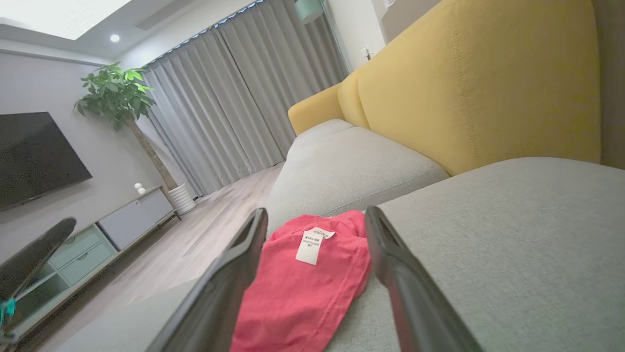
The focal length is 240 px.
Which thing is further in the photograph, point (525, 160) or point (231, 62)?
point (231, 62)

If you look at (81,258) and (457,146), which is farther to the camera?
(81,258)

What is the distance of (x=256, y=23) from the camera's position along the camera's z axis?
311.3 centimetres

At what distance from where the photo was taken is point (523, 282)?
0.202 m

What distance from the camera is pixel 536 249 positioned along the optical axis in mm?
226

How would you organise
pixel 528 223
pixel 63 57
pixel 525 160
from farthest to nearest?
pixel 63 57 > pixel 525 160 > pixel 528 223

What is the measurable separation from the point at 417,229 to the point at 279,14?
12.098 feet

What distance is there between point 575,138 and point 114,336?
974 millimetres

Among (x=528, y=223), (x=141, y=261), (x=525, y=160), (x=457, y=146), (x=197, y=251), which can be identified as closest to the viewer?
(x=528, y=223)

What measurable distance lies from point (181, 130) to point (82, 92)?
3.889ft

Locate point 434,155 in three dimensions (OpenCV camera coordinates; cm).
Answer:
(33.8, -11.1, 66.7)

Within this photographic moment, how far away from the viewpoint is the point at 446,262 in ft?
0.836

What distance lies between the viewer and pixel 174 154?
3.689 metres

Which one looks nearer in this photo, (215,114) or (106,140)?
(106,140)

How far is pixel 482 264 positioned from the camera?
0.772 ft

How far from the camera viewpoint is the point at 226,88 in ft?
11.095

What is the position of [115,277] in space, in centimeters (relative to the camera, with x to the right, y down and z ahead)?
(-169.1, 70.1, 201.6)

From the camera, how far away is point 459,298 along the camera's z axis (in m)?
0.212

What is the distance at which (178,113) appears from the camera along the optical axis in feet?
11.504

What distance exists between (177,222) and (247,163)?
133.1cm

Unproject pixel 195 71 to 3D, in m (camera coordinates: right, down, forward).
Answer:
(-1.633, -1.734, 3.319)

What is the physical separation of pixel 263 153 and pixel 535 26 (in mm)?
3482

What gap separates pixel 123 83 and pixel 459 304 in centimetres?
365.4
